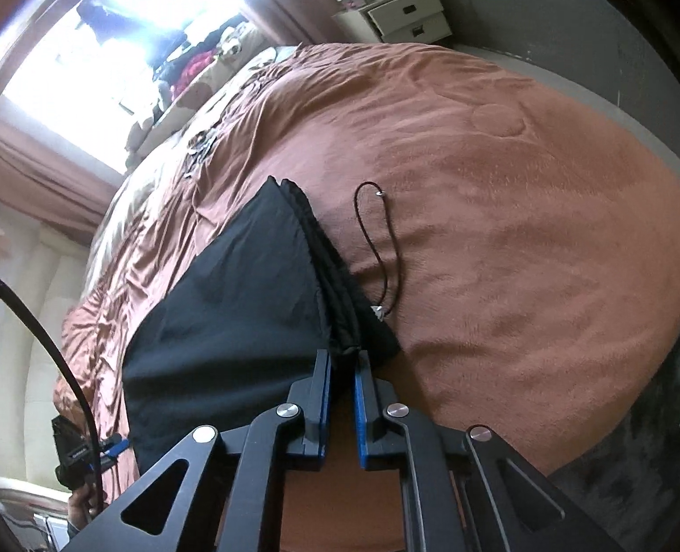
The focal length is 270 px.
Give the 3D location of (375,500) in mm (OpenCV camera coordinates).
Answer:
(22, 140, 130)

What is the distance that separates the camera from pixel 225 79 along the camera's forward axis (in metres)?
1.13

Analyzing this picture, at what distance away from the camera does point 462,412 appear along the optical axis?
0.13 meters

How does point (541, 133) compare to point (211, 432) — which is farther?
point (541, 133)

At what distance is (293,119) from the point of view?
0.41m

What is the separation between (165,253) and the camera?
0.53 metres

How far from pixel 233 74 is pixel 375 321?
157.7cm

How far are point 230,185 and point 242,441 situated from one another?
1.593 feet

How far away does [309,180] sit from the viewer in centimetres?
34.1

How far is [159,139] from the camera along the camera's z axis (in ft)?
3.89

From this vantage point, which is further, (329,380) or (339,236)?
(339,236)

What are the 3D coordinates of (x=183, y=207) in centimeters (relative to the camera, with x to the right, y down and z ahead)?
(-34.7, -15.6, 53.7)

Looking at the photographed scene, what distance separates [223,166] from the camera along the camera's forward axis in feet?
1.62

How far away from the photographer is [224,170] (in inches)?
19.28

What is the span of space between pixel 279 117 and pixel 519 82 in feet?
1.26

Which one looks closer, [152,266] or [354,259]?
[354,259]

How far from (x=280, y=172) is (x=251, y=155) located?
0.355 feet

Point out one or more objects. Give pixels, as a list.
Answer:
- pants (238, 309)
- brown blanket (521, 212)
